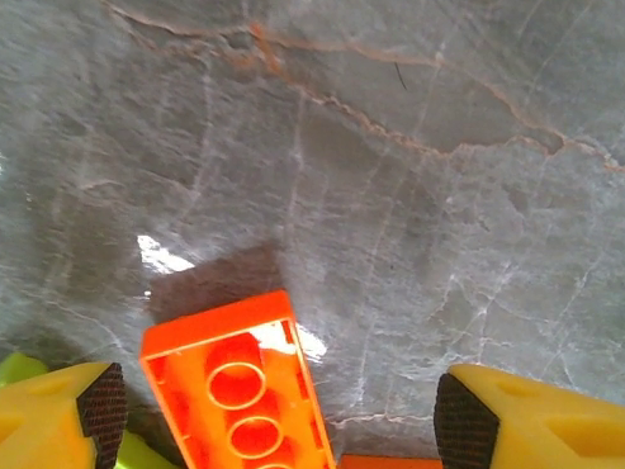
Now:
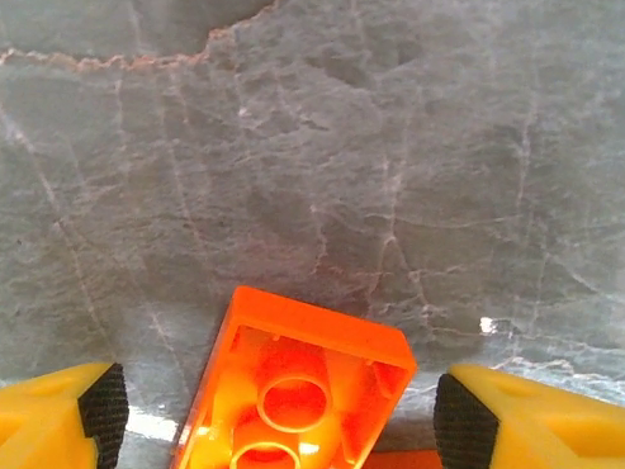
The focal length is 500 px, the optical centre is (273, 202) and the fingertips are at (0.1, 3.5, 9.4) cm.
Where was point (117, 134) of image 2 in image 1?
[365, 182]
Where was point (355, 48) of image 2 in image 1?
[531, 188]
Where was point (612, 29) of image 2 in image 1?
out of view
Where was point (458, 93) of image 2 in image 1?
[566, 236]
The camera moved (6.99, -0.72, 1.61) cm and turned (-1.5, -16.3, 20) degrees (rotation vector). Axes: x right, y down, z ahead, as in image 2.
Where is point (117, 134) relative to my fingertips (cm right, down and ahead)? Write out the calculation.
Match in image 1: (365, 182)
Lens distortion: small
Corrected for the turn = (365, 182) rotated by (1.5, 16.3, -20) degrees = (505, 107)
Parallax in x = 505 - 117 = 388 px
Pixels from centre = 505 - 273 = 232 px
Depth = (focal length * move right - pixels from centre * move ahead) / parallax = (500 * 6.99 - 232 * 1.61) / 388 = (3495 - 373.52) / 388 = 3121.48 / 388 = 8.0 cm
Right of the camera = (x - centre x) * depth / focal length = (117 - 273) * 8.0 / 500 = -2.5 cm
Down from the camera = (y - centre y) * depth / focal length = (134 - 202) * 8.0 / 500 = -1.1 cm
From the fingertips = (right, down, depth) - fingertips = (-2.5, -1.1, 8.0) - (0.1, 3.5, 9.4) = (-2.6, -4.6, -1.4) cm
Would closing now pinch that exact spot? no
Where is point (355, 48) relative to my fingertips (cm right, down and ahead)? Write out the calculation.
Match in image 1: (531, 188)
Lens distortion: small
Corrected for the turn = (531, 188) rotated by (1.5, 16.3, -20) degrees = (717, 35)
Parallax in x = 717 - 355 = 362 px
Pixels from centre = 717 - 273 = 444 px
Depth = (focal length * move right - pixels from centre * move ahead) / parallax = (500 * 6.99 - 444 * 1.61) / 362 = (3495 - 714.84) / 362 = 2780.16 / 362 = 7.7 cm
Right of the camera = (x - centre x) * depth / focal length = (355 - 273) * 7.7 / 500 = 1.3 cm
Down from the camera = (y - centre y) * depth / focal length = (48 - 202) * 7.7 / 500 = -2.4 cm
From the fingertips = (right, down, depth) - fingertips = (1.3, -2.4, 7.7) - (0.1, 3.5, 9.4) = (1.2, -5.9, -1.7) cm
Would closing now pinch that exact spot? no
